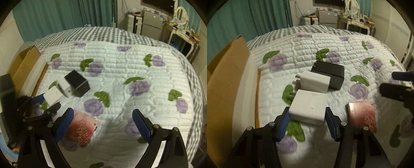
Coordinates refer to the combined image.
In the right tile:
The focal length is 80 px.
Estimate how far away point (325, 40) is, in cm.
19.5
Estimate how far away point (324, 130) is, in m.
0.11
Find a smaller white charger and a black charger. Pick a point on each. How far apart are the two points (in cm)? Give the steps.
Smaller white charger: pixel (315, 81), depth ≈ 13.5 cm
Black charger: pixel (330, 72), depth ≈ 14.1 cm
Offset in the image plane ≈ 3.4 cm
Depth offset = 14.1 − 13.5 = 0.6 cm
Distance = √(offset in the image plane² + depth offset²) = √(3.4² + 0.6²) = 3.5 cm
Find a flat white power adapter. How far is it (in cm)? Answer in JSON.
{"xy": [309, 108], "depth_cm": 11.0}
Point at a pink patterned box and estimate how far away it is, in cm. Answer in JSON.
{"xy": [363, 115], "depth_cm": 11.3}
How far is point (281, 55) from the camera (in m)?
0.18
